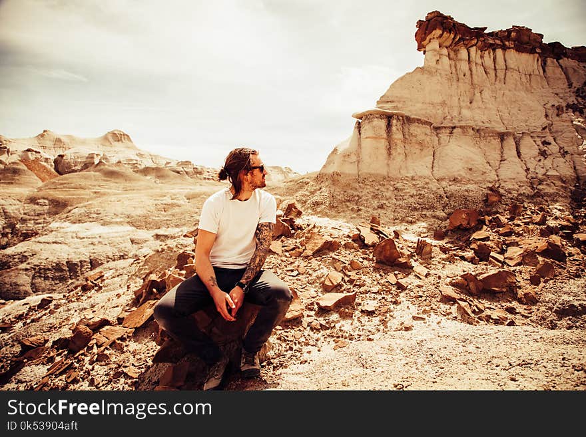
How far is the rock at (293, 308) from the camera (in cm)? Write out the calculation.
Opposite edges: (294, 288), (285, 322)
Actual span ≈ 39.5 cm
Span in pixels = √((294 − 285)² + (322 − 288)²) = 35 px
Focal length ≈ 280 px
Depth = focal length × actual span ÷ span in pixels = 280 × 39.5 ÷ 35 = 316.0 cm
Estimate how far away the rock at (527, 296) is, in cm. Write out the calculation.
Opposite edges: (517, 297), (537, 297)
Actual span ≈ 26.5 cm
Span in pixels = 537 − 517 = 20 px
Depth = focal length × actual span ÷ span in pixels = 280 × 26.5 ÷ 20 = 371.0 cm
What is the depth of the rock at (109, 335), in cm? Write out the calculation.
Opposite edges: (97, 346), (127, 328)
Actual span ≈ 38.6 cm
Span in pixels = √((127 − 97)² + (346 − 328)²) = 35 px
Depth = focal length × actual span ÷ span in pixels = 280 × 38.6 ÷ 35 = 308.8 cm
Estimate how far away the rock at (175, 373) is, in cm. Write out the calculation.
Opposite edges: (157, 386), (188, 362)
Actual span ≈ 32.8 cm
Span in pixels = √((188 − 157)² + (386 − 362)²) = 39 px
Depth = focal length × actual span ÷ span in pixels = 280 × 32.8 ÷ 39 = 235.5 cm
